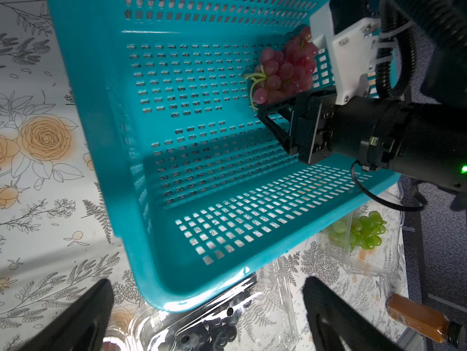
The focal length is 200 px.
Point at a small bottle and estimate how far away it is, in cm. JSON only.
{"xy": [415, 315], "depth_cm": 42.0}
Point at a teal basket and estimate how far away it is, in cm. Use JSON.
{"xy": [213, 201], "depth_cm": 23.3}
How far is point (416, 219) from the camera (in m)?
0.515
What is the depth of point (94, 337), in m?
0.081
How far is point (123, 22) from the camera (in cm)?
18.6
